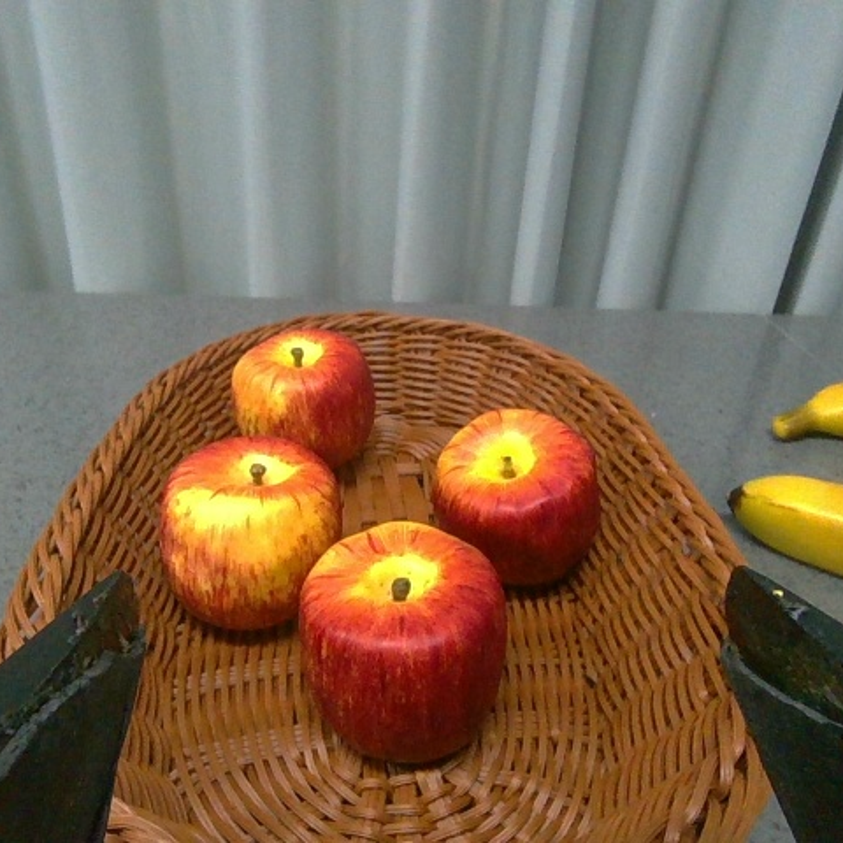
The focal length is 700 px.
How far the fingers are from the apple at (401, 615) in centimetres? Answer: The gap is 10.5cm.
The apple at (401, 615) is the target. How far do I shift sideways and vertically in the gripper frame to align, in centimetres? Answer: You'd move 0.4cm right and 7.7cm down.
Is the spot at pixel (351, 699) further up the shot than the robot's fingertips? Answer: No.
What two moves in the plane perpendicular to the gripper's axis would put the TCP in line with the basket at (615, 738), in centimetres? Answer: It's 7.6cm right and 13.1cm down.
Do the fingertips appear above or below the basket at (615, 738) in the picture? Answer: The fingertips appear above the basket at (615, 738) in the picture.
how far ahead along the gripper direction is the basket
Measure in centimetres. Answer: 6.9cm more.
